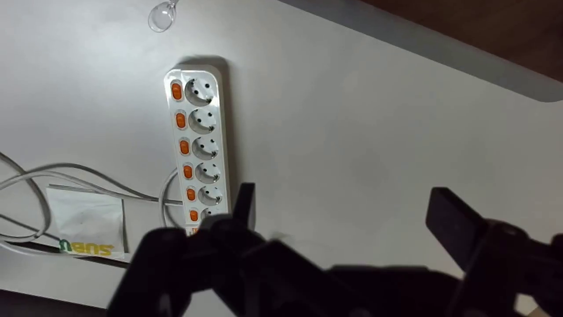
Prompt: How far are the power strip at 195,160 and the orange switches at 184,147 from each other, in centimeters? Leave out the unit.
Response: 2.6

Prompt: Please check if the power strip at 195,160's width goes beyond 3 centimeters. True or false?
Response: true

Prompt: Report the depth value at the power strip at 195,160. (Unit: centimeters) Leave out the unit.
Response: 48.9

